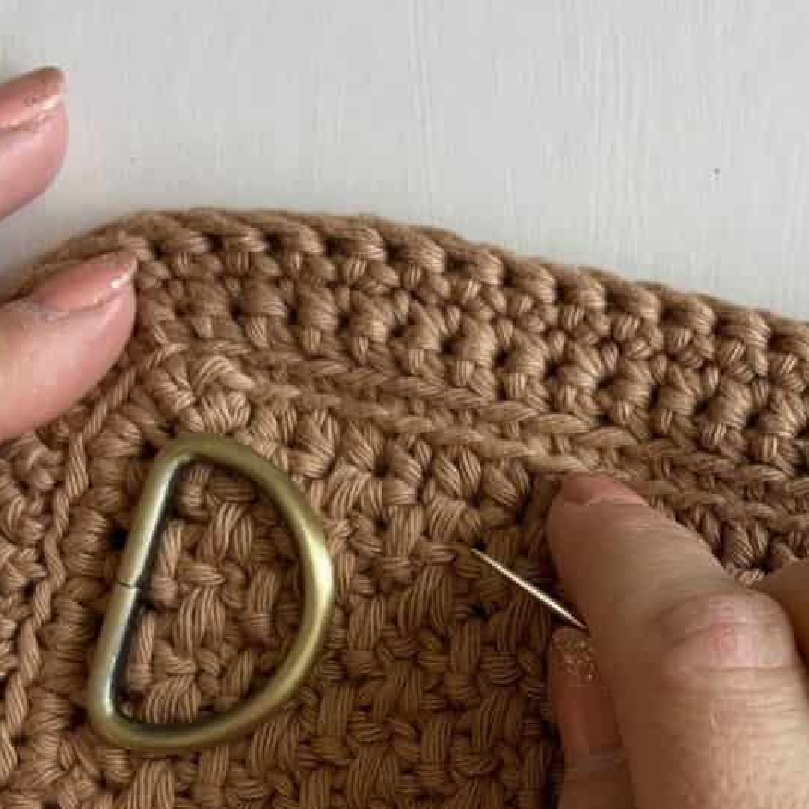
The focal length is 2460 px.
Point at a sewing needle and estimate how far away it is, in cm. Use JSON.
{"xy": [529, 587], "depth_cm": 24.7}
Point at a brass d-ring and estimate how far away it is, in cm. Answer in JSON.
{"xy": [142, 566], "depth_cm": 25.6}
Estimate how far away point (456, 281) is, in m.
0.26
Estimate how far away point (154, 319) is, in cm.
26.4
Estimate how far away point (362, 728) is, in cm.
25.5
